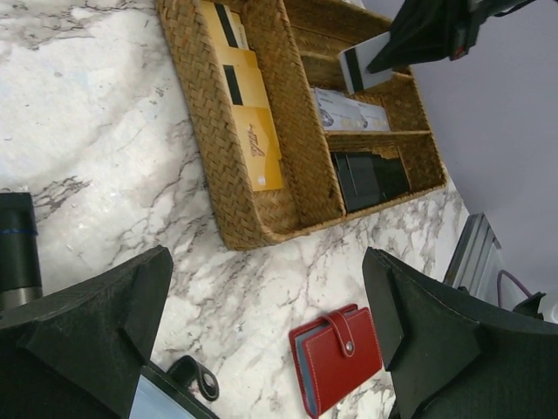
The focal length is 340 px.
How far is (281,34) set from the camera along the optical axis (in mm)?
334

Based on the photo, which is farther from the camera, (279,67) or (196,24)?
(279,67)

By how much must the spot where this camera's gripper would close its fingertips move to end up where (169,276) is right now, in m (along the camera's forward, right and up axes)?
(0.000, -0.042, -0.008)

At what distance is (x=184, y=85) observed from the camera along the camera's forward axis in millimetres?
292

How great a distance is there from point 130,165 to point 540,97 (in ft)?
2.022

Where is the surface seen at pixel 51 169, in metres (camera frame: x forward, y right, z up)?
(0.227, -0.155, 0.029)

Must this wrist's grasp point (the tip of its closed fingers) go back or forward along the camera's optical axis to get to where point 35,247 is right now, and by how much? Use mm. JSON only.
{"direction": "forward", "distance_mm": 47}

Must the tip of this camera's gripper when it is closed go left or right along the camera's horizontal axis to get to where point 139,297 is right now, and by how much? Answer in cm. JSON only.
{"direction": "left", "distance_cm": 4.2}

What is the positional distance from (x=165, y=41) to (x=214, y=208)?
16.1 centimetres

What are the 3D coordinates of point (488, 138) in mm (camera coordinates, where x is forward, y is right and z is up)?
(612, 374, 136)

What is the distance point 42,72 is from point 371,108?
1.318ft

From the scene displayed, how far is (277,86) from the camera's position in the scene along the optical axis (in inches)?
13.75

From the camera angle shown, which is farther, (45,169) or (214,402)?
(214,402)

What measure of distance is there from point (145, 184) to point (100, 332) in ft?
0.628

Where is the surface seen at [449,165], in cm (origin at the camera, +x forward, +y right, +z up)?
(67.8, 33.4, 9.6)

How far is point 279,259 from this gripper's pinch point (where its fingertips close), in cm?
19.0

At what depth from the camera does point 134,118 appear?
0.274m

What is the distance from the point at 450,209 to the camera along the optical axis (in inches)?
24.47

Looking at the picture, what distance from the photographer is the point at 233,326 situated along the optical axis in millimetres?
288

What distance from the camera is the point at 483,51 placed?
54.8cm

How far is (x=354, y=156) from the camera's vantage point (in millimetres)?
431

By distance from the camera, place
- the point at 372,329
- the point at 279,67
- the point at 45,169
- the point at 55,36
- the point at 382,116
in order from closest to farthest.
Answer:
1. the point at 45,169
2. the point at 55,36
3. the point at 279,67
4. the point at 372,329
5. the point at 382,116

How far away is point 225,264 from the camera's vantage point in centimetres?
29.7

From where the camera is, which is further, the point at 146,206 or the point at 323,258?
the point at 323,258

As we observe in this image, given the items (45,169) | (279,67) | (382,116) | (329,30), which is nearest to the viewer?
(45,169)

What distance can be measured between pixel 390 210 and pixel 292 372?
0.270 meters
